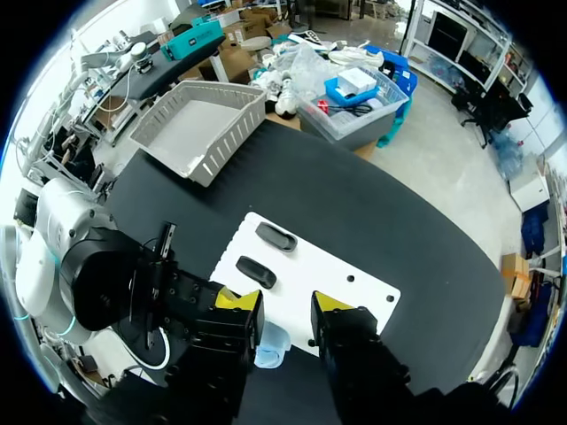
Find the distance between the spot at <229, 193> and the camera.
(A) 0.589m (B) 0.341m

(B) 0.341m

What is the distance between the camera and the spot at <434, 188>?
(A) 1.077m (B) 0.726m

(A) 1.077m

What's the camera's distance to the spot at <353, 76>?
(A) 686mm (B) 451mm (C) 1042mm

(B) 451mm

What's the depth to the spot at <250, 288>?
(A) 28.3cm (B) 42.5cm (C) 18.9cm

(A) 28.3cm

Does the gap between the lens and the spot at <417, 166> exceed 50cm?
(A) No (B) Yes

(B) Yes

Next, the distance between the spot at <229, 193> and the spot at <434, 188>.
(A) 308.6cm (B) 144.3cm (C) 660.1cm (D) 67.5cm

(B) 144.3cm

